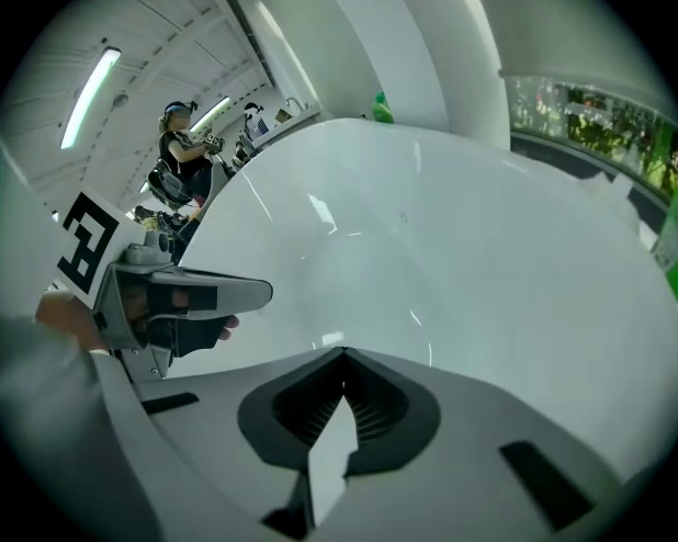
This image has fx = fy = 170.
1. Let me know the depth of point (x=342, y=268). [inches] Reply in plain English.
That's 26.1 inches.
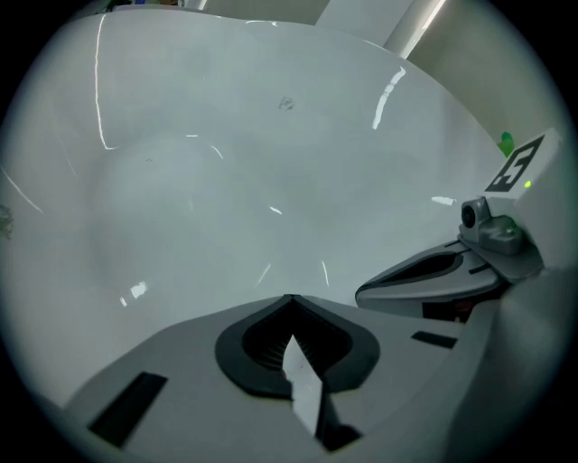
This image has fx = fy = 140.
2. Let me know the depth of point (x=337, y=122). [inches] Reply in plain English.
That's 8.4 inches.
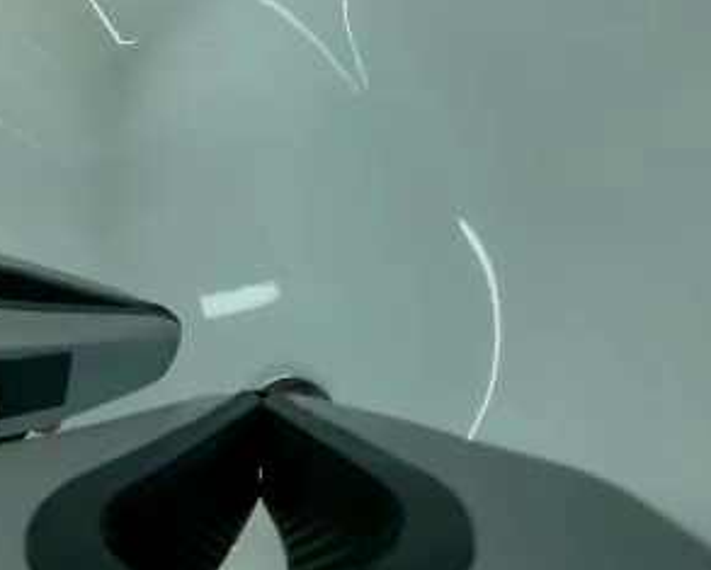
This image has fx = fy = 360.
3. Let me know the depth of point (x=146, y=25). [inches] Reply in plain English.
That's 17.2 inches.
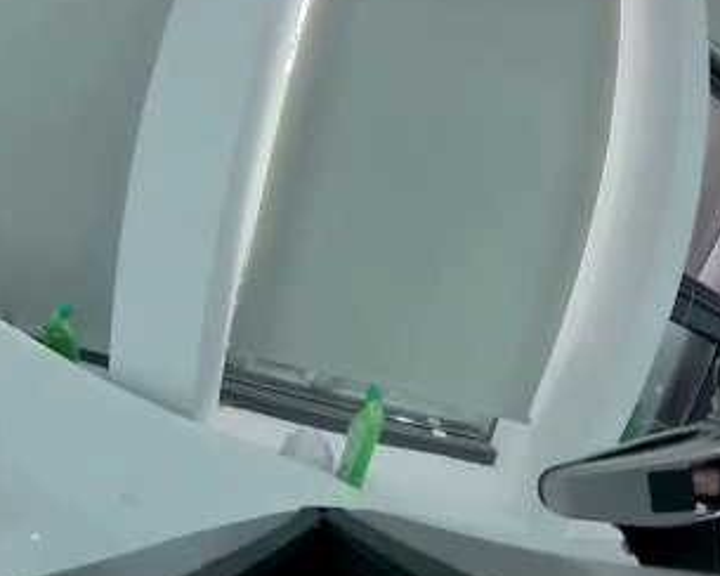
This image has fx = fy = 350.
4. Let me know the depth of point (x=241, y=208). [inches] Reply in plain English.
That's 27.4 inches.
